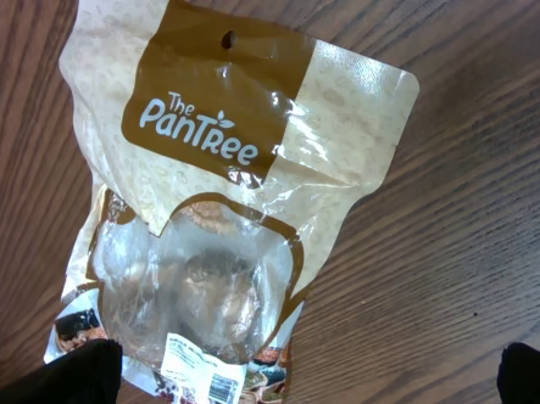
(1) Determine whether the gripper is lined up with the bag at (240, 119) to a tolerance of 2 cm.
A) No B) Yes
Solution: A
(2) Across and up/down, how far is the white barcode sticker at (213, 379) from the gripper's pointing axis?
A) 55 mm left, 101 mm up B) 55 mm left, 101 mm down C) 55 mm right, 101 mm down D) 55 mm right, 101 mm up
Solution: B
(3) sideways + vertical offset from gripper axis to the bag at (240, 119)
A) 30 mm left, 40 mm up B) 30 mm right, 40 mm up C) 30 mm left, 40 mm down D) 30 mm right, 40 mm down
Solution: A
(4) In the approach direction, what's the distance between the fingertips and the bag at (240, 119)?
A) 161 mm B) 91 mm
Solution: B
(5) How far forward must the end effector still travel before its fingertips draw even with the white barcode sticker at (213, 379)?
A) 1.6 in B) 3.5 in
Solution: B
